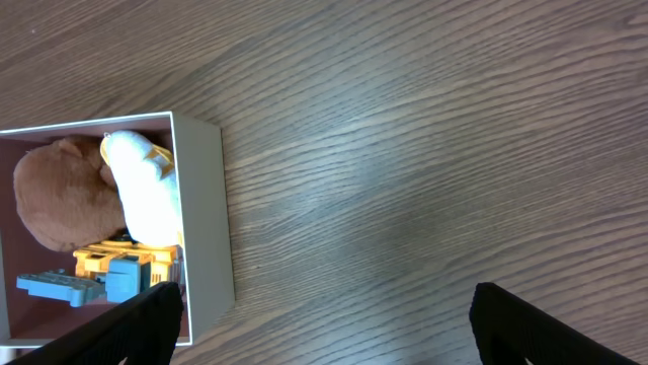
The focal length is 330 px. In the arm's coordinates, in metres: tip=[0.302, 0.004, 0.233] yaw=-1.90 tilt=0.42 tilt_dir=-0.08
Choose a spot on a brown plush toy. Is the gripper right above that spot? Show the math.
Brown plush toy: at (71, 212)
Where the gripper would land: (348, 209)
Gap right in the picture: about -0.249 m
Gap up in the picture: about 0.002 m
Picture right, in the arm's axes = (cos(yaw), sin(yaw)) = (cos(-1.90), sin(-1.90)) = (-0.323, -0.946)
Picture up, in the arm's axes = (-sin(yaw), cos(yaw)) = (0.946, -0.323)
Move = gap right * picture right + gap up * picture up = -0.249 * (-0.323, -0.946) + 0.002 * (0.946, -0.323) = (0.082, 0.235) m
Goal = tip + move = (0.302, 0.004) + (0.082, 0.235) = (0.384, 0.239) m
Length of the move = sqrt(0.082^2 + 0.235^2) = 0.249 m
Lined up (within 0.02 m)? 0.249 >= 0.02, so no
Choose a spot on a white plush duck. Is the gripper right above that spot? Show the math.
White plush duck: at (138, 160)
Where the gripper would land: (348, 209)
Gap right in the picture: about -0.190 m
Gap up in the picture: about 0.048 m
Picture right, in the arm's axes = (cos(yaw), sin(yaw)) = (cos(-1.90), sin(-1.90)) = (-0.323, -0.946)
Picture up, in the arm's axes = (-sin(yaw), cos(yaw)) = (0.946, -0.323)
Move = gap right * picture right + gap up * picture up = -0.190 * (-0.323, -0.946) + 0.048 * (0.946, -0.323) = (0.107, 0.164) m
Goal = tip + move = (0.302, 0.004) + (0.107, 0.164) = (0.409, 0.168) m
Length of the move = sqrt(0.107^2 + 0.164^2) = 0.196 m
Lined up (within 0.02 m)? 0.196 >= 0.02, so no
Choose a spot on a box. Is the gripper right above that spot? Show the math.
Box: at (36, 318)
Where the gripper would land: (348, 209)
Gap right in the picture: about -0.302 m
Gap up in the picture: about -0.106 m
Picture right, in the arm's axes = (cos(yaw), sin(yaw)) = (cos(-1.90), sin(-1.90)) = (-0.323, -0.946)
Picture up, in the arm's axes = (-sin(yaw), cos(yaw)) = (0.946, -0.323)
Move = gap right * picture right + gap up * picture up = -0.302 * (-0.323, -0.946) + (-0.106) * (0.946, -0.323) = (-0.003, 0.320) m
Goal = tip + move = (0.302, 0.004) + (-0.003, 0.320) = (0.299, 0.324) m
Length of the move = sqrt((-0.003)^2 + 0.320^2) = 0.320 m
Lined up (within 0.02 m)? 0.320 >= 0.02, so no
